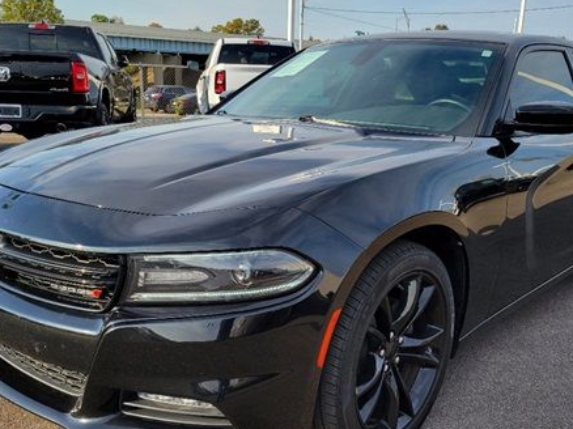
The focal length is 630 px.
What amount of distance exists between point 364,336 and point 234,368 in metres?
0.47

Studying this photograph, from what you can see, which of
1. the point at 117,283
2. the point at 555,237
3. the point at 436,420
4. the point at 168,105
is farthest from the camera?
the point at 168,105

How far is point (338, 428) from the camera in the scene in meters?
1.99

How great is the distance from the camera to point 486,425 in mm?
2467

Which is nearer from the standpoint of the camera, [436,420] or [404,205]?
[404,205]

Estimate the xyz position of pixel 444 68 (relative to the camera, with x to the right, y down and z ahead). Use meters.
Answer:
(0.77, -0.71, 3.08)

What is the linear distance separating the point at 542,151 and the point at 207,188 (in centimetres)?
176

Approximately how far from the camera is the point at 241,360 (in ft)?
5.71

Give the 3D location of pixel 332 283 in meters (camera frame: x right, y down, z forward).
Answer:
(0.14, 0.20, 1.84)

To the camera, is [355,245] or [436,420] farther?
[436,420]

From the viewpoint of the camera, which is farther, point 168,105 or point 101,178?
point 168,105

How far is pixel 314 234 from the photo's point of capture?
6.01 feet

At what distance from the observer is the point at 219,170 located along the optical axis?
7.17 feet

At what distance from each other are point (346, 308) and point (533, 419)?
3.85 ft

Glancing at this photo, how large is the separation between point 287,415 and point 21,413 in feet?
3.97

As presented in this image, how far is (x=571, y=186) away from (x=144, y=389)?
7.93ft

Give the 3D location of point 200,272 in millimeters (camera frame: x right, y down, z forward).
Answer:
(-235, 161, 1752)

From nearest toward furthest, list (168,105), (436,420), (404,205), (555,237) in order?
(404,205) → (436,420) → (555,237) → (168,105)

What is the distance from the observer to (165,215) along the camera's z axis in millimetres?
1846

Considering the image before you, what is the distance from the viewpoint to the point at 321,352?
1845 mm

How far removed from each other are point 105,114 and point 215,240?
279 inches

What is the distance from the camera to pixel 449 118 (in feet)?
9.35

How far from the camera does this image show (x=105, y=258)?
1787 millimetres
